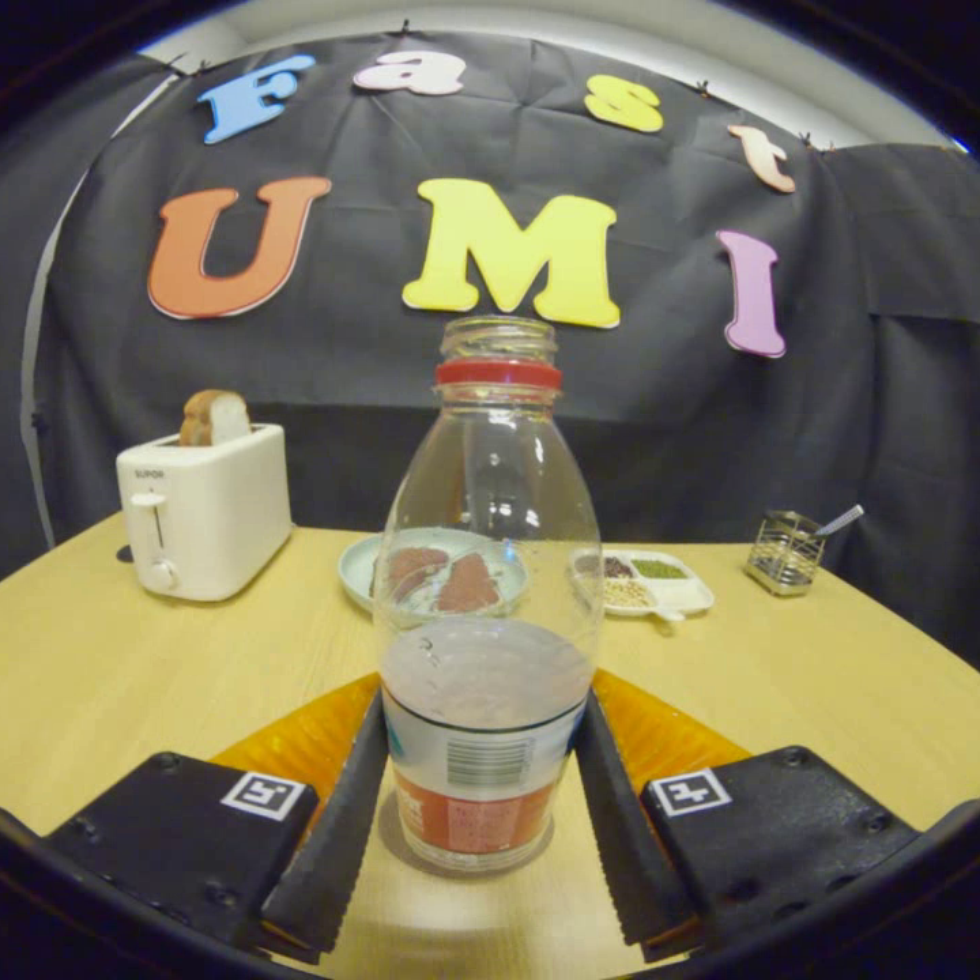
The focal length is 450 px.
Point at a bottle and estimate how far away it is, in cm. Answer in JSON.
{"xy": [493, 560], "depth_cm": 9.6}
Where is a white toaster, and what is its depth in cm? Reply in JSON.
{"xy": [202, 492], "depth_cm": 33.8}
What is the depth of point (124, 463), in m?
0.310
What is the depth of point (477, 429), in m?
0.102
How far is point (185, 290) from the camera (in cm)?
50.9
